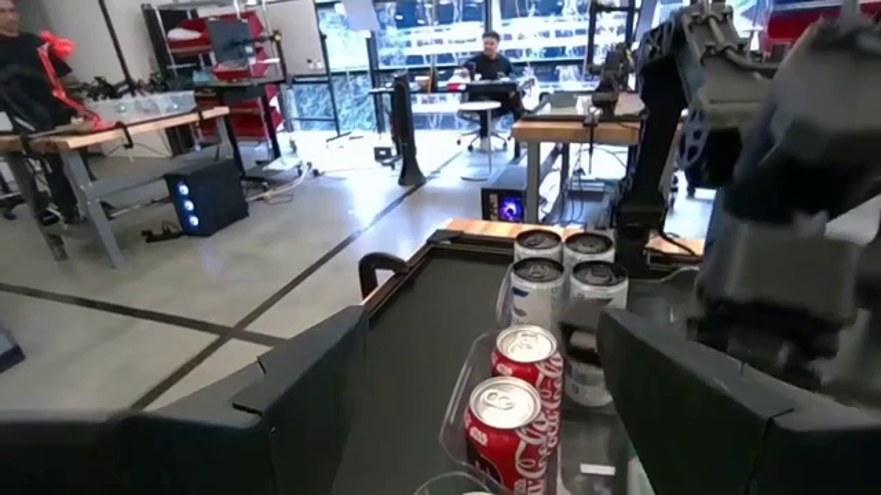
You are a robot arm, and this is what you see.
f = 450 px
For the red soda can near column 505, row 424 and the silver-white can near column 537, row 242 to be equally far from the camera by moving only the silver-white can near column 537, row 242, should the silver-white can near column 537, row 242 go away from the camera or toward the camera? Toward the camera
If rows were numbered upward starting from the bottom edge, which of the silver-grey can near column 598, row 277 or the red soda can near column 505, row 424 would be in a higher-numbered row? The silver-grey can
For the red soda can near column 505, row 424 and the silver-white can near column 537, row 242 to be equally far from the camera by moving only the red soda can near column 505, row 424, should the red soda can near column 505, row 424 go toward the camera or away from the camera? Away from the camera
To tow the silver-grey can near column 598, row 277 toward the nearer side edge of the picture, do you pull it left? No
